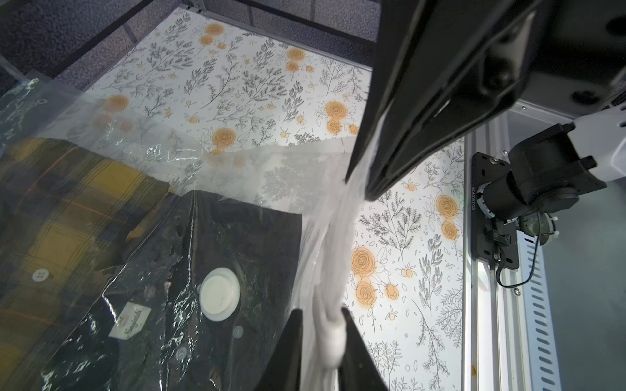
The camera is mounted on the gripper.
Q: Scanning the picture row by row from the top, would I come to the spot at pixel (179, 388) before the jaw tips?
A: No
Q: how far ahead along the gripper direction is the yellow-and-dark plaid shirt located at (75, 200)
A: 6.5 inches
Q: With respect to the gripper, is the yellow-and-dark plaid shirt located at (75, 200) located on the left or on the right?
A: Left
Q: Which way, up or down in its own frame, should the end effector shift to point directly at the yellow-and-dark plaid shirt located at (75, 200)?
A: Down
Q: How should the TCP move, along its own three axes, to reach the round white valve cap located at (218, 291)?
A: 4.4 inches to the left, 4.7 inches down, 4.6 inches forward
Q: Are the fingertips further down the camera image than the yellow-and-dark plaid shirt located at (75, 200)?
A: Yes
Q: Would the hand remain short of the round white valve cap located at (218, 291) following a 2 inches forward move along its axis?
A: Yes
